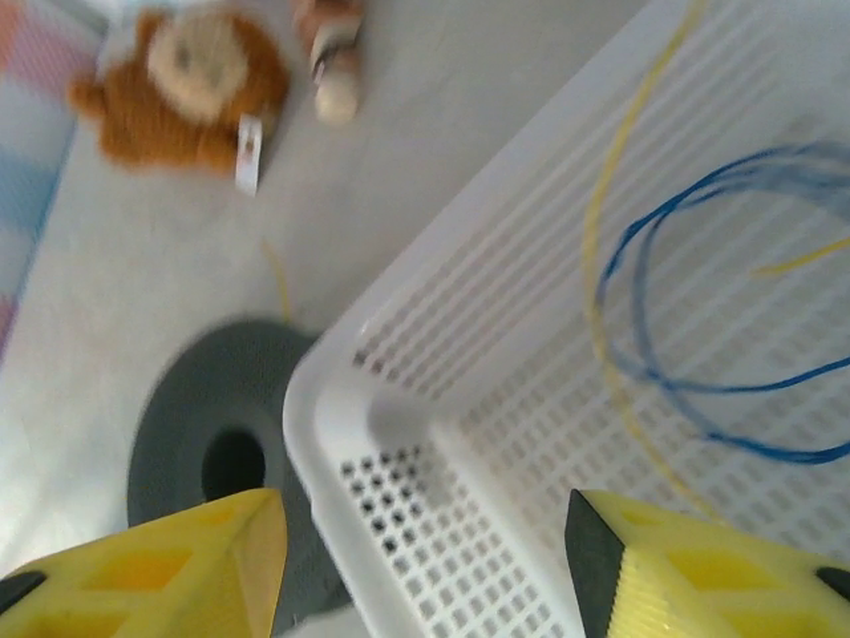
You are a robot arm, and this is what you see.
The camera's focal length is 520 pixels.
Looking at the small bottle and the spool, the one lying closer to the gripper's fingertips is the spool.
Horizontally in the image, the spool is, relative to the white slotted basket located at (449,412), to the left.
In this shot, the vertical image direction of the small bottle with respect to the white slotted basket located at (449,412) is up.
